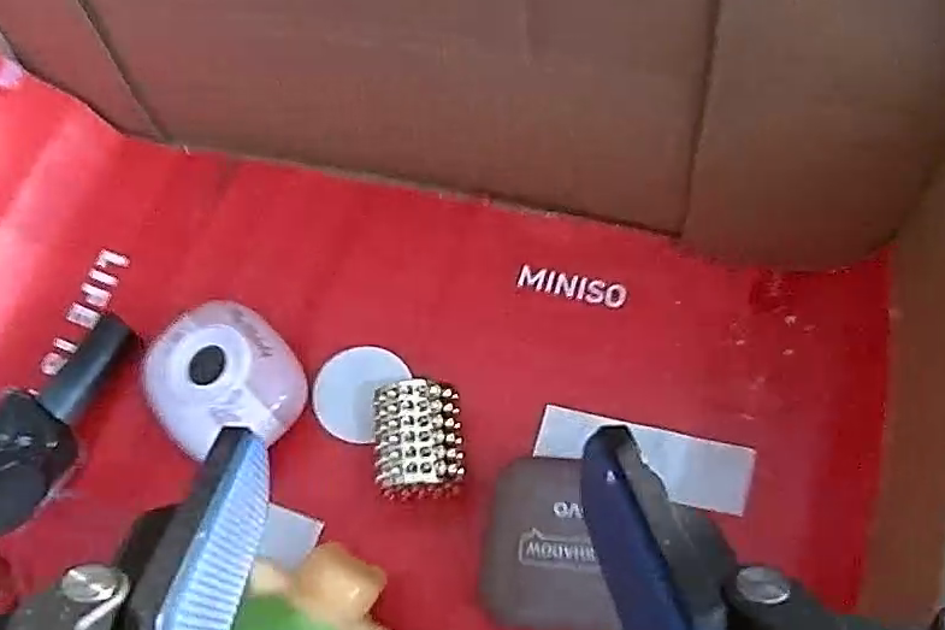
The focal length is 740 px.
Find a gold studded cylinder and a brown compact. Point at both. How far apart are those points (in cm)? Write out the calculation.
Gold studded cylinder: at (415, 417), depth ≈ 19.9 cm
Brown compact: at (542, 580), depth ≈ 17.4 cm
Difference in the image plane ≈ 5.0 cm
Depth difference = 19.9 − 17.4 = 2.5 cm
Distance = √(difference in the image plane² + depth difference²) = √(5.0² + 2.5²) = 5.6 cm
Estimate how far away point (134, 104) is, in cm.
28.2
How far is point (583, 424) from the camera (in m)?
0.21
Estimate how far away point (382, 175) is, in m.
0.27
